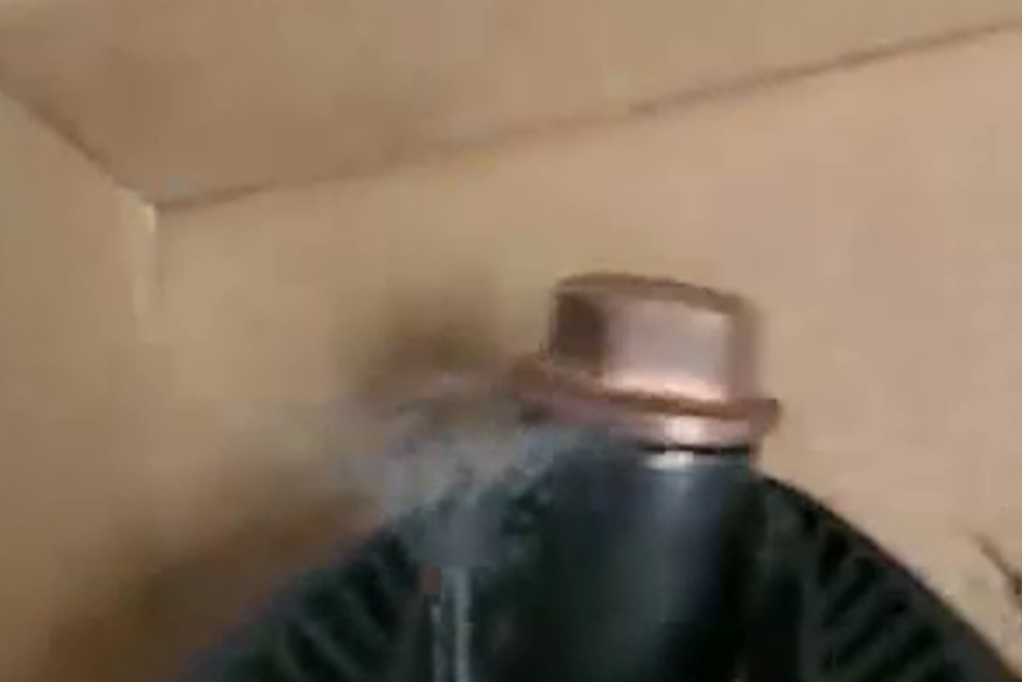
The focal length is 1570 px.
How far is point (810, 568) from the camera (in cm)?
11.6
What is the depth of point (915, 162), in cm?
16.0
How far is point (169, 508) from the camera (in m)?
0.15
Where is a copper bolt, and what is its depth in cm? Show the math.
Position in the image: (652, 354)
Edges: (547, 340), (757, 382)
Size in the image = √((757 - 547)² + (382 - 340)²) = 214 px
Physical size ≈ 1.6 cm
Distance = focal length × physical size / size in the image = 1570 × 1.6 / 214 = 11.7 cm
